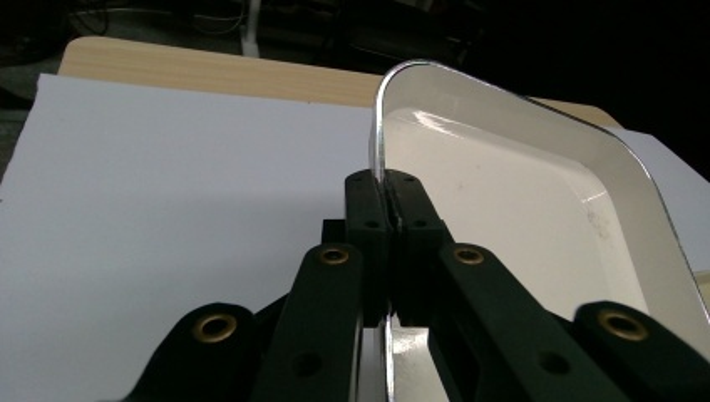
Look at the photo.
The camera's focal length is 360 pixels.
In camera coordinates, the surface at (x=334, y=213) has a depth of 26.1 centimeters.
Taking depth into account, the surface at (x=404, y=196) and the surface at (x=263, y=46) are 171.5 centimeters apart.
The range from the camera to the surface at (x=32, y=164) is 21.2 centimeters.
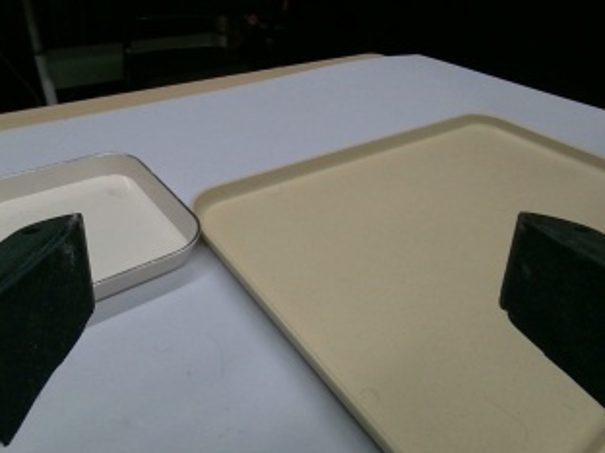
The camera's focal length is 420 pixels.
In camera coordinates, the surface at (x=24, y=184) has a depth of 30.4 centimeters.
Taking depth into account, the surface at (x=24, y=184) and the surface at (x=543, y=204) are 42.0 centimeters apart.
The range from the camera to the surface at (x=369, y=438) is 19.0 centimeters.
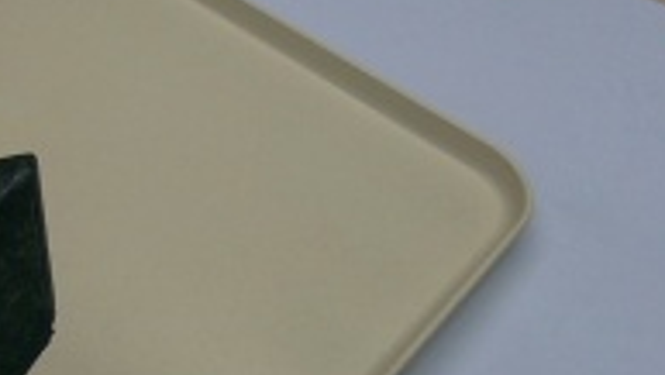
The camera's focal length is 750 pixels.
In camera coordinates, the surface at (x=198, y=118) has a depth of 30.5 centimeters.
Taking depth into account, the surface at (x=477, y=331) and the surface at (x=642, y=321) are 6.5 centimeters apart.
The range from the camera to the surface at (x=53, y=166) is 27.2 centimeters.
